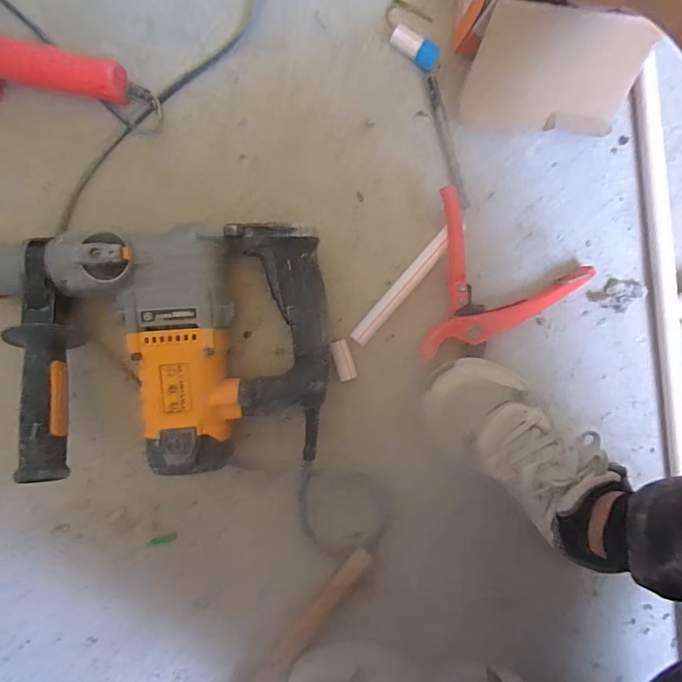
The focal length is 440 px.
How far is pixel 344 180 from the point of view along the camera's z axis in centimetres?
48.9

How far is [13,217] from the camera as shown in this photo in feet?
1.494

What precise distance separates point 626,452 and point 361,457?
1.063 ft

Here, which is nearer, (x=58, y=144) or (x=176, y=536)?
(x=58, y=144)

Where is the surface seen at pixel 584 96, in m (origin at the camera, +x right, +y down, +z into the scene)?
(0.255, -0.256, 0.473)

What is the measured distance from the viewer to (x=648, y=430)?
526mm

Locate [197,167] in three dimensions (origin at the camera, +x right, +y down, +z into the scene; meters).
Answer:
(-0.151, -0.181, 0.473)

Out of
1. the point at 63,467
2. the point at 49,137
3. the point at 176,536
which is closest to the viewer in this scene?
the point at 63,467

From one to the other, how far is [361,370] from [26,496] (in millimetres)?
393

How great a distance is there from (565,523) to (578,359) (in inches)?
7.87

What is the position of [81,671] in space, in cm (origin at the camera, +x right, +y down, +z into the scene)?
(-29.9, 38.1, 49.3)

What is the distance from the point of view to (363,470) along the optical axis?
1.644 feet

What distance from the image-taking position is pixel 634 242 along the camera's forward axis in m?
0.516

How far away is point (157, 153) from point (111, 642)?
0.550 meters

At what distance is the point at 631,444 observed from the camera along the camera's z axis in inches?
20.74

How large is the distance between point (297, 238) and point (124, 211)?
0.603ft

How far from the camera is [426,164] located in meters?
0.495

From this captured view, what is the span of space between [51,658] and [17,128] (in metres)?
0.573

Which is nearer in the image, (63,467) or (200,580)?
(63,467)

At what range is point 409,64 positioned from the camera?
1.601 ft

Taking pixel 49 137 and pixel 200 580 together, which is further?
pixel 200 580

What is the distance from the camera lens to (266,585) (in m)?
0.501

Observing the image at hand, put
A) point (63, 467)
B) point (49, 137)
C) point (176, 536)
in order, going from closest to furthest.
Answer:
point (63, 467) → point (49, 137) → point (176, 536)
